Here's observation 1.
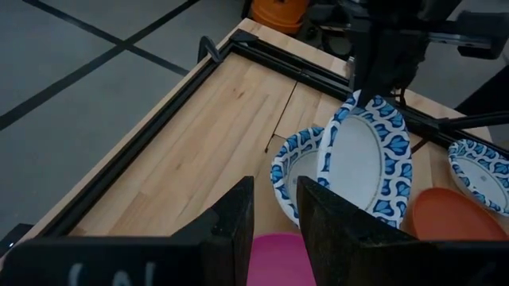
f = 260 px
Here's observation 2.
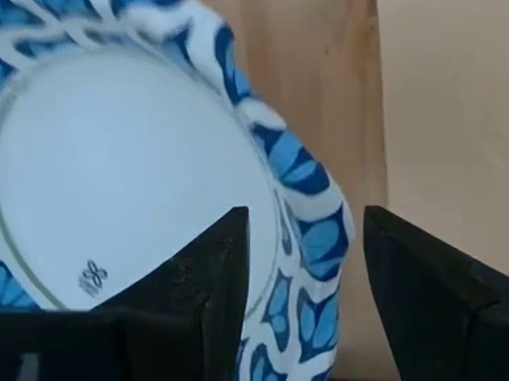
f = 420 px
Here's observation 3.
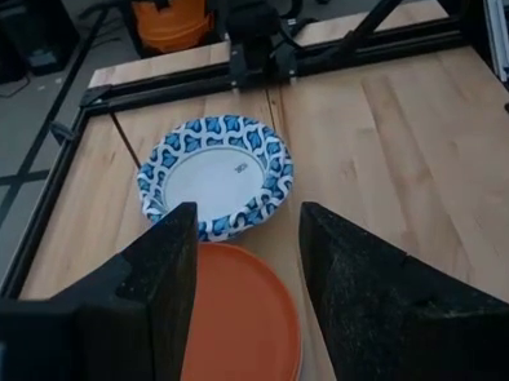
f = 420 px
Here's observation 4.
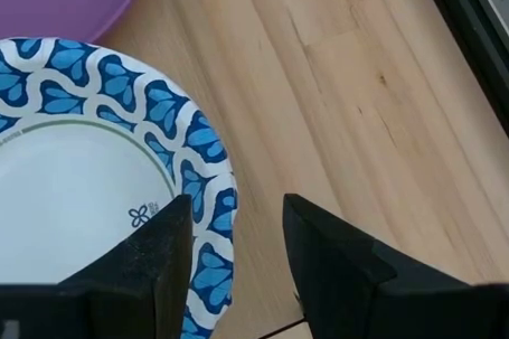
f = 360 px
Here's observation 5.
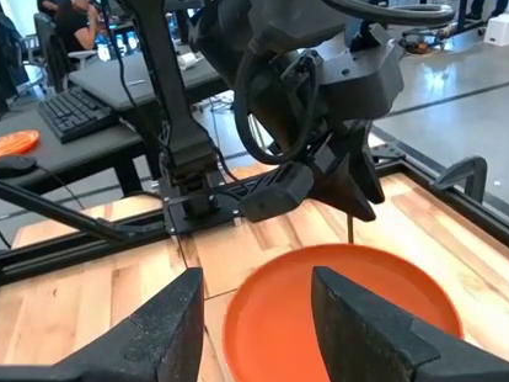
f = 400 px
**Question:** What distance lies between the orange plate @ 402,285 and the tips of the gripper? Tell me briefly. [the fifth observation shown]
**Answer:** About 32.0 cm from the orange plate @ 402,285.

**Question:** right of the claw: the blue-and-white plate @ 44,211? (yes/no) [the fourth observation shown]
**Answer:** no

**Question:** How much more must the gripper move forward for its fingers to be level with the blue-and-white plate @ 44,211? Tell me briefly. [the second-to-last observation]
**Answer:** 7.1 cm more.

